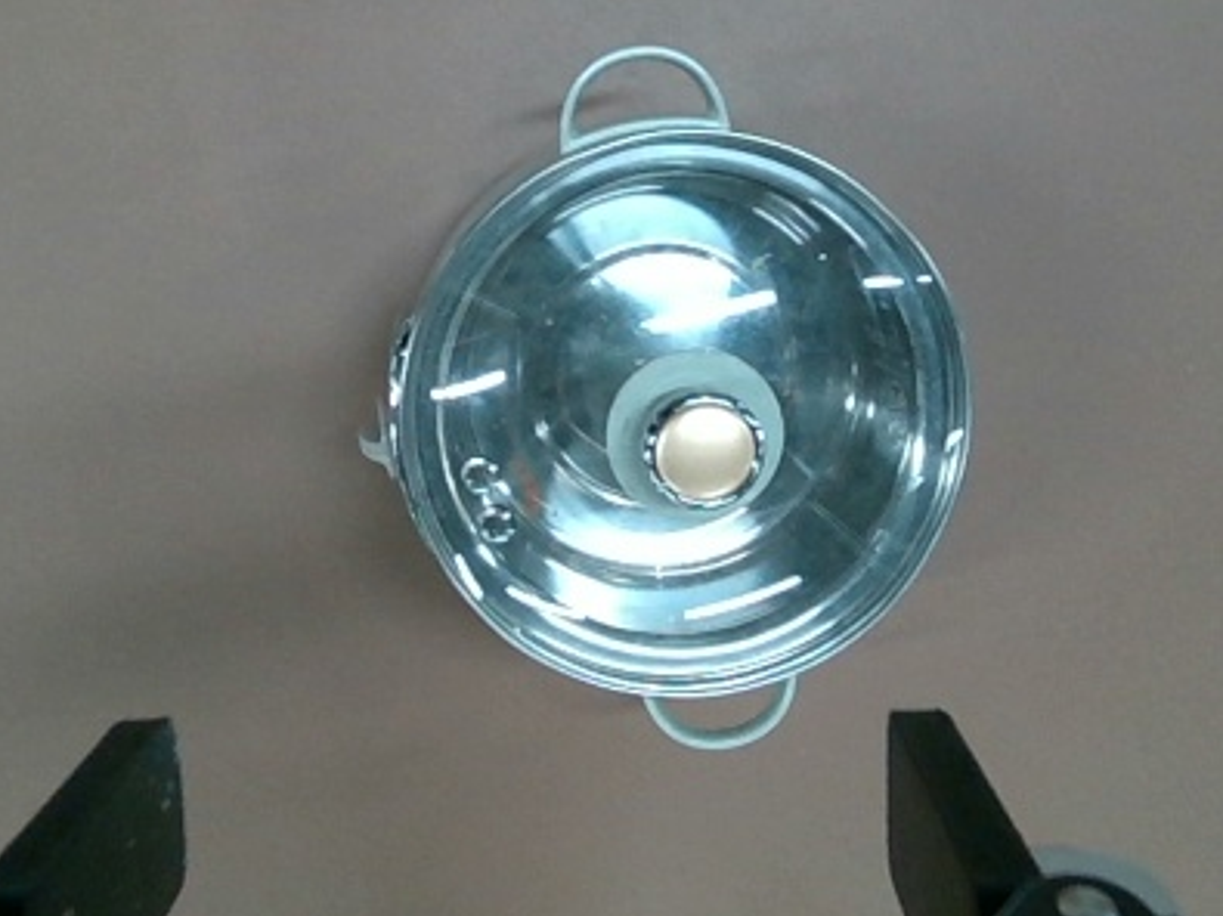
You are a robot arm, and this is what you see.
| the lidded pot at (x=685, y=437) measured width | 9.5 inches |
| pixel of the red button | not in frame |
